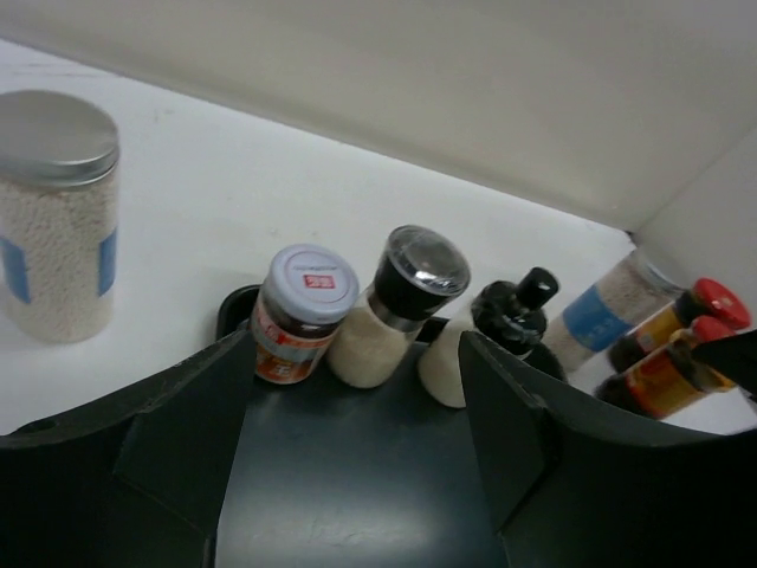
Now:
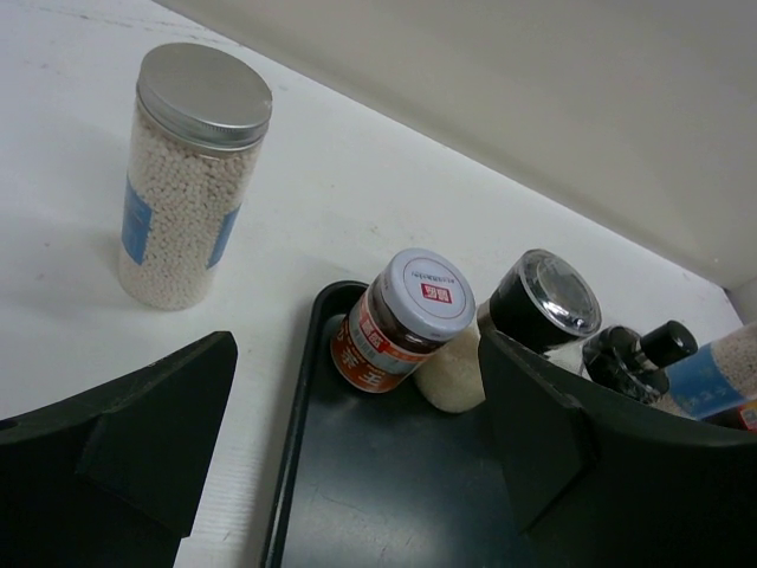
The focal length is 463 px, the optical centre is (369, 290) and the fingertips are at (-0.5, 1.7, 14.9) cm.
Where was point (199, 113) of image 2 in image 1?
[39, 155]
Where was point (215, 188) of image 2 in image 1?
[80, 220]
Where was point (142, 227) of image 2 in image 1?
[20, 268]
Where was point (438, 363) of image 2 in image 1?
[343, 345]
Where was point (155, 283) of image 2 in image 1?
[49, 319]
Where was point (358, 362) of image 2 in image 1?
[265, 358]
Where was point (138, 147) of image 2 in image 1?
out of view
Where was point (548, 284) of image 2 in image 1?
[415, 255]
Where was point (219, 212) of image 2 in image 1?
[91, 241]
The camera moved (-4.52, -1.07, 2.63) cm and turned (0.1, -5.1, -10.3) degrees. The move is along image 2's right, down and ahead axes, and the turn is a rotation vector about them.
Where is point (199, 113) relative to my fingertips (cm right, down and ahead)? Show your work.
Match in image 1: (39, 155)
Lens distortion: small
With the camera's turn undone = (39, 155) rotated by (-0.1, 5.1, 10.3) degrees = (125, 113)
Parallax in x = 125 - 199 = -74 px
Pixels from centre = 125 - 369 = -244 px
Depth = (focal length * move right - pixels from centre * move ahead) / parallax = (463 * (-4.52) - (-244) * 2.63) / (-74) = (-2092.76 - (-641.72)) / (-74) = -1451.04 / (-74) = 19.6 cm
Right of the camera = (x - centre x) * depth / focal length = (199 - 369) * 19.6 / 463 = -7.2 cm
Down from the camera = (y - centre y) * depth / focal length = (113 - 290) * 19.6 / 463 = -7.5 cm
From the fingertips = (right, down, depth) - fingertips = (-7.2, -7.5, 19.6) - (-0.5, 1.7, 14.9) = (-6.7, -9.2, 4.7) cm
If I closed now, would that point be between the fingertips? no
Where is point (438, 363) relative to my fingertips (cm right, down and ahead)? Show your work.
Match in image 1: (343, 345)
Lens distortion: small
With the camera's turn undone = (343, 345) rotated by (-0.1, 5.1, 10.3) degrees = (375, 344)
Parallax in x = 375 - 438 = -63 px
Pixels from centre = 375 - 369 = 6 px
Depth = (focal length * move right - pixels from centre * move ahead) / parallax = (463 * (-4.52) - 6 * 2.63) / (-63) = (-2092.76 - 15.78) / (-63) = -2108.54 / (-63) = 33.5 cm
Right of the camera = (x - centre x) * depth / focal length = (438 - 369) * 33.5 / 463 = 5.0 cm
Down from the camera = (y - centre y) * depth / focal length = (363 - 290) * 33.5 / 463 = 5.3 cm
From the fingertips = (right, down, depth) - fingertips = (5.0, 5.3, 33.5) - (-0.5, 1.7, 14.9) = (5.5, 3.6, 18.6) cm
If I closed now, would that point be between the fingertips? no
